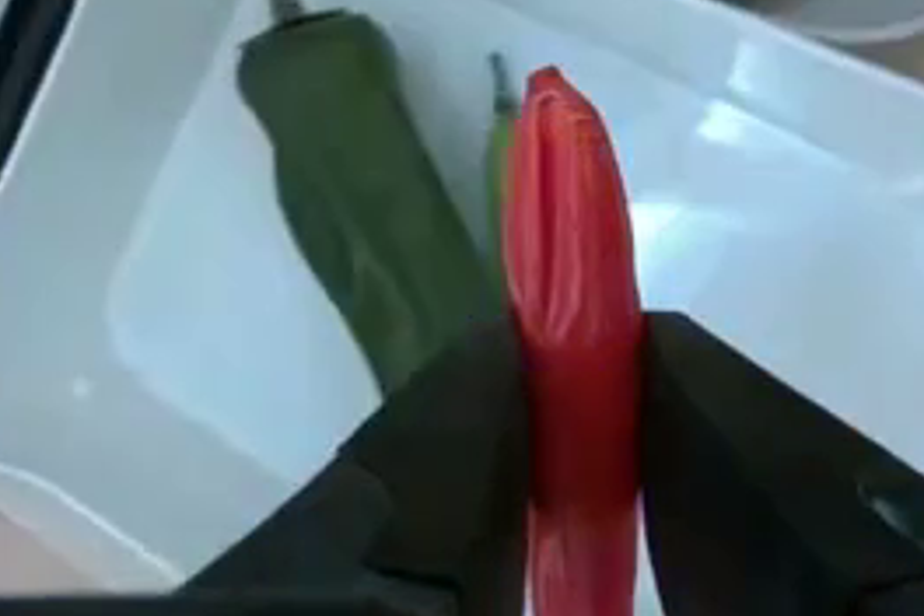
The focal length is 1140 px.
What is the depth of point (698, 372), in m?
0.09
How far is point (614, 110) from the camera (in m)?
0.25
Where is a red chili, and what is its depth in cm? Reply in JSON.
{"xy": [572, 253], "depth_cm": 10.3}
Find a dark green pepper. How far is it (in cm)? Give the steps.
Location: (376, 225)
Edges: (278, 187), (413, 127)
Apparent size = √((413 − 278)² + (187 − 127)²) = 148 px
Actual size ≈ 3.1 cm
Distance = focal length × actual size ÷ apparent size = 1140 × 3.1 ÷ 148 = 23.9 cm
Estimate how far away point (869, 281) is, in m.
0.23
